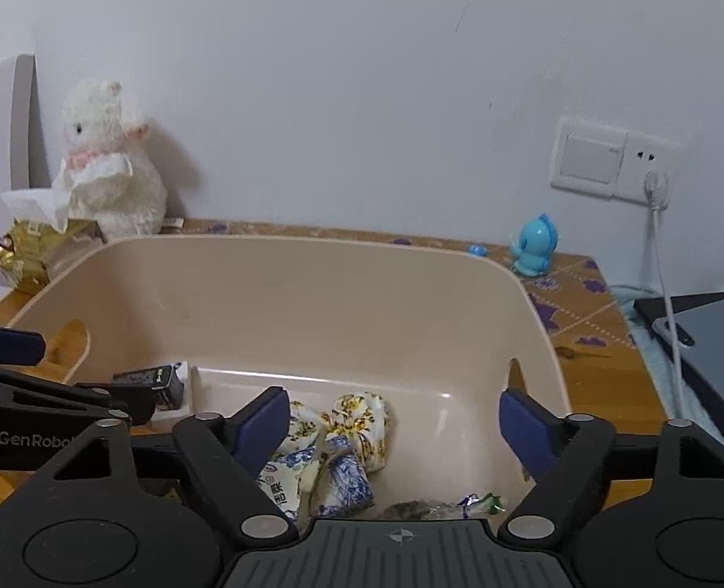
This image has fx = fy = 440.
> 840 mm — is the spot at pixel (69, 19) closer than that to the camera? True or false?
true
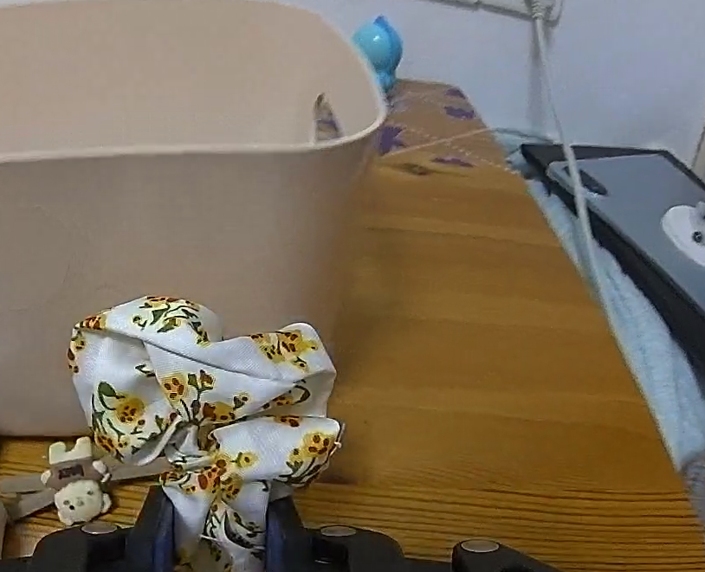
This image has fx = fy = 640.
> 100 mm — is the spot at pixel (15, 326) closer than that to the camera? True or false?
false
